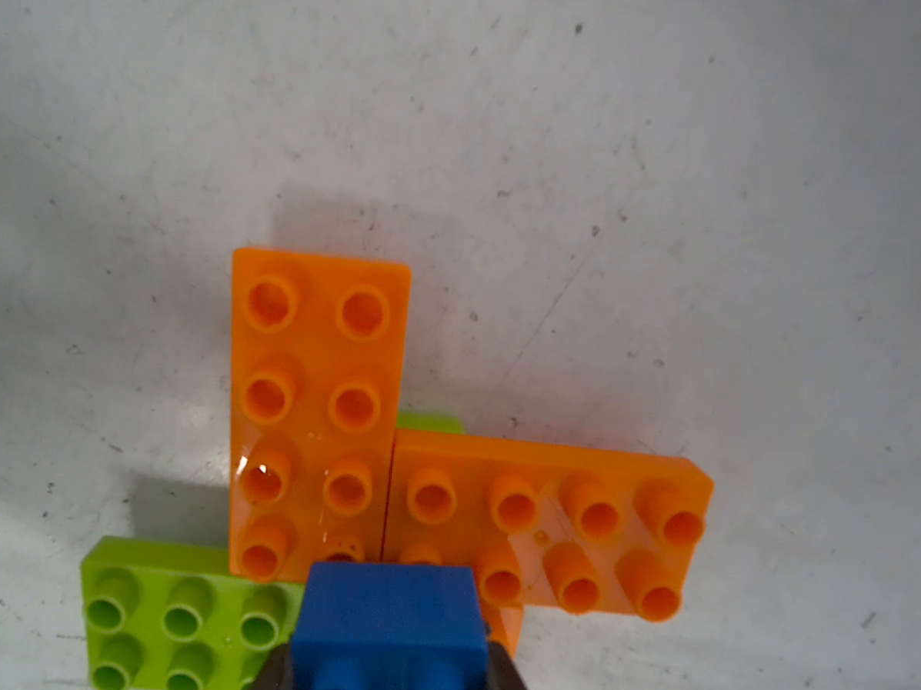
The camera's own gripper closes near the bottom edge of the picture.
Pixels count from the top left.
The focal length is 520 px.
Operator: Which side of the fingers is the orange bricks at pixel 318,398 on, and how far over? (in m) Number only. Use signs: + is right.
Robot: -0.015
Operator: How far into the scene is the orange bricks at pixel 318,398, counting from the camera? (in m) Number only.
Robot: 0.097
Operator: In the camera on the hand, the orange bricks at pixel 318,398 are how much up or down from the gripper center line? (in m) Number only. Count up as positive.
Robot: 0.042
